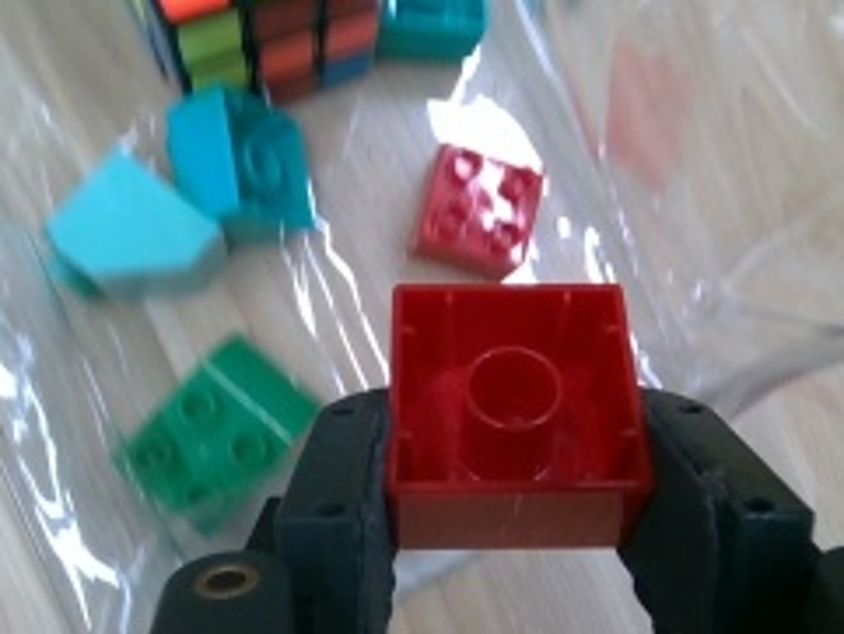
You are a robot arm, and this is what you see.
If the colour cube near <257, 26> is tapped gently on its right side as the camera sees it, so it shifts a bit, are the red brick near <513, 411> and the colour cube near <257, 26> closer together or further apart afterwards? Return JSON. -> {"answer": "further apart"}
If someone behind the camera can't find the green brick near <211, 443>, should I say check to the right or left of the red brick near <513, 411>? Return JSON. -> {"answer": "left"}
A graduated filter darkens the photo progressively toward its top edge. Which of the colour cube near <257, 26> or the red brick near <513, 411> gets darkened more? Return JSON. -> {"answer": "the colour cube"}
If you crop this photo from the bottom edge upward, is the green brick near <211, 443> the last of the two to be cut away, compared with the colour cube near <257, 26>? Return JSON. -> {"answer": "no"}
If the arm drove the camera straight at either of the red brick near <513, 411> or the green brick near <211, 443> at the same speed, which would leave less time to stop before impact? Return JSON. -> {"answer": "the red brick"}
